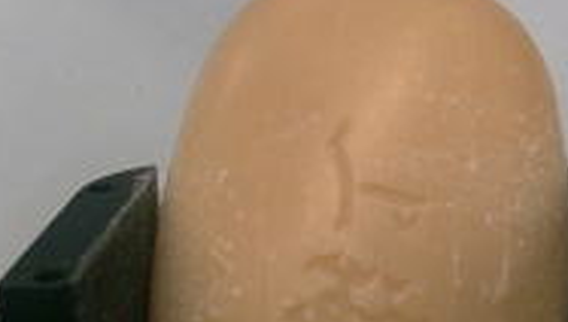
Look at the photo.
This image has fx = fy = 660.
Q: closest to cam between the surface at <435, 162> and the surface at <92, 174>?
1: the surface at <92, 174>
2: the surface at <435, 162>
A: 2
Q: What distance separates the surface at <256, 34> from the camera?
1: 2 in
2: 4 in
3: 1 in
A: 2
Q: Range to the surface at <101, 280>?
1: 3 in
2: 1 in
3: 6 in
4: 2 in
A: 1
